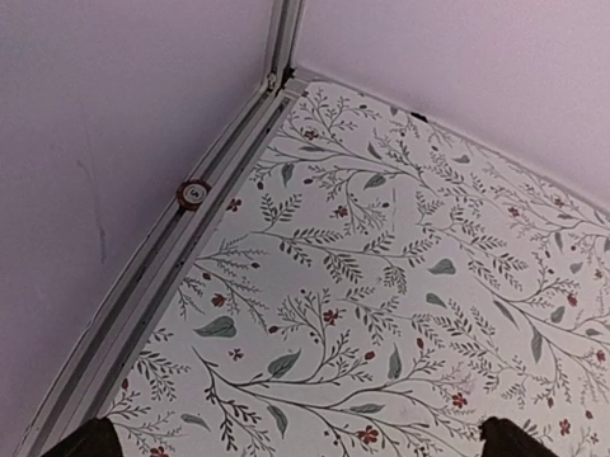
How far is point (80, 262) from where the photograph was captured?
0.312 m

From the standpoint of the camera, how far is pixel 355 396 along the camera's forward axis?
0.334 metres

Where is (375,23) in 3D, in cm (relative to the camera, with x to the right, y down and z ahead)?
(8.7, -25.1, 48.6)

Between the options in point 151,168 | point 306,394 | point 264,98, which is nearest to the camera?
point 306,394

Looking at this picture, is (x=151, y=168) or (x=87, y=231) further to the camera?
(x=151, y=168)

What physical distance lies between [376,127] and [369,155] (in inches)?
2.03

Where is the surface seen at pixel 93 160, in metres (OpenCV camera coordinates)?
(-0.148, -0.048, 0.276)

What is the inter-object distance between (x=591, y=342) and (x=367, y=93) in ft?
1.395

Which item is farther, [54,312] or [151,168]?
[151,168]

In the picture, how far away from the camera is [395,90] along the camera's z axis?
0.551 m

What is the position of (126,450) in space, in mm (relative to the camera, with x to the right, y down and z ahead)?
(-133, 166, 276)

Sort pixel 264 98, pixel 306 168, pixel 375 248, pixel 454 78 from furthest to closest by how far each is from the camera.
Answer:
pixel 264 98
pixel 454 78
pixel 306 168
pixel 375 248

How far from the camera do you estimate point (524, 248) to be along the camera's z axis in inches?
17.92

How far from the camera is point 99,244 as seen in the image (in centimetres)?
33.5

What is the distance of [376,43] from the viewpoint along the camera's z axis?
20.00 inches

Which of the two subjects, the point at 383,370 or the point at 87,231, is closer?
the point at 87,231

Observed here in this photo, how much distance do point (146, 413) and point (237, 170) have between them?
0.864ft

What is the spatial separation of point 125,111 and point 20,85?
0.112 metres

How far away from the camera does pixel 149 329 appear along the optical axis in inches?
13.21

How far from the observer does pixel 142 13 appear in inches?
9.89

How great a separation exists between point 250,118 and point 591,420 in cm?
52.4

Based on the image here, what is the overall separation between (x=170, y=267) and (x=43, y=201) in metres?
0.161

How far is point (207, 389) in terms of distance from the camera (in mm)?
316
